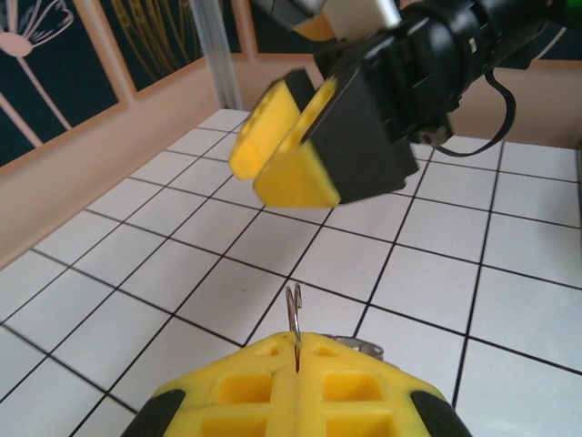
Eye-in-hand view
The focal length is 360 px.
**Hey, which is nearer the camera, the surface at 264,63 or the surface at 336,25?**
surface at 336,25

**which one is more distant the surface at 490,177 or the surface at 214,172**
surface at 214,172

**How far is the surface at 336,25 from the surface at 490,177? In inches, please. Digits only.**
16.8

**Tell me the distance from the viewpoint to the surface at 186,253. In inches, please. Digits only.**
19.4

